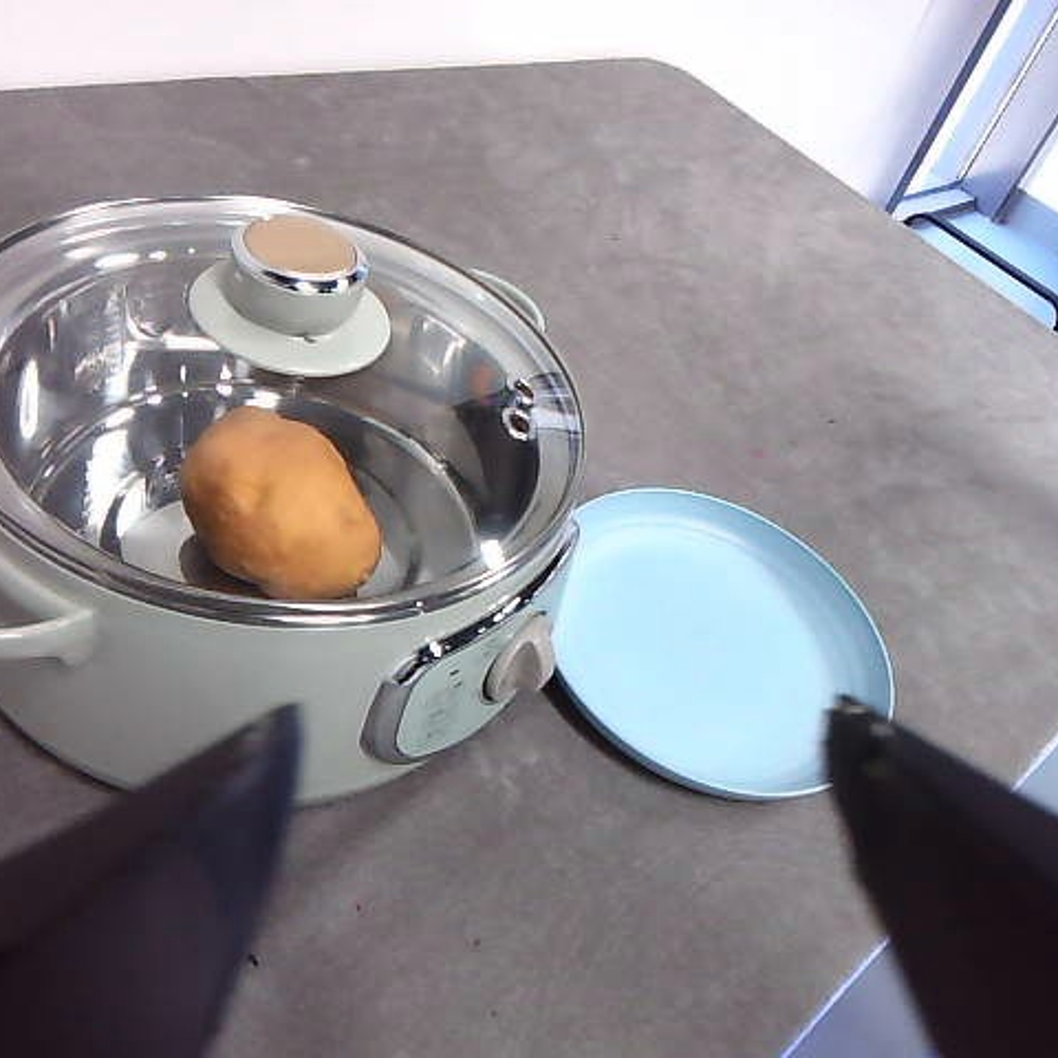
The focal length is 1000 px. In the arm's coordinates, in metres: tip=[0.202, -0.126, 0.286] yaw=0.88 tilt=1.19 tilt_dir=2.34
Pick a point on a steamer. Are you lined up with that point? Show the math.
Steamer: pixel (179, 620)
Going straight down, the gripper lands: below the image
Error right in the image ≈ -0.083 m
Error up in the image ≈ 0.129 m
Image right, in the arm's axes = (cos(yaw), sin(yaw)) = (cos(0.88), sin(0.88)) = (0.637, 0.771)
Image up, in the arm's axes = (-sin(yaw), cos(yaw)) = (-0.771, 0.637)
Move = error right × image right + error up × image up = -0.083 × (0.637, 0.771) + 0.129 × (-0.771, 0.637) = (-0.152, 0.018) m
Goal = tip + move = (0.202, -0.126) + (-0.152, 0.018) = (0.050, -0.108) m
Length of the move = √((-0.152)² + 0.018²) = 0.153 m
Lined up (within 0.02 m)? 0.153 ≥ 0.02, so no
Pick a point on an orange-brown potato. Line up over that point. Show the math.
Orange-brown potato: pixel (281, 503)
Going straight down, the gripper lands: below the image
Error right in the image ≈ -0.068 m
Error up in the image ≈ 0.210 m
Image right, in the arm's axes = (cos(yaw), sin(yaw)) = (cos(0.88), sin(0.88)) = (0.637, 0.771)
Image up, in the arm's axes = (-sin(yaw), cos(yaw)) = (-0.771, 0.637)
Move = error right × image right + error up × image up = -0.068 × (0.637, 0.771) + 0.210 × (-0.771, 0.637) = (-0.205, 0.081) m
Goal = tip + move = (0.202, -0.126) + (-0.205, 0.081) = (-0.003, -0.045) m
Length of the move = √((-0.205)² + 0.081²) = 0.220 m
Lined up before the move (within 0.02 m)? 0.220 ≥ 0.02, so no
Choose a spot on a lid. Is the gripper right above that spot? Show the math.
Lid: pixel (289, 289)
Going straight down, the gripper lands: below the image
Error right in the image ≈ -0.074 m
Error up in the image ≈ 0.224 m
Image right, in the arm's axes = (cos(yaw), sin(yaw)) = (cos(0.88), sin(0.88)) = (0.637, 0.771)
Image up, in the arm's axes = (-sin(yaw), cos(yaw)) = (-0.771, 0.637)
Move = error right × image right + error up × image up = -0.074 × (0.637, 0.771) + 0.224 × (-0.771, 0.637) = (-0.220, 0.086) m
Goal = tip + move = (0.202, -0.126) + (-0.220, 0.086) = (-0.018, -0.040) m
Length of the move = √((-0.220)² + 0.086²) = 0.236 m
Lined up (within 0.02 m)? 0.236 ≥ 0.02, so no
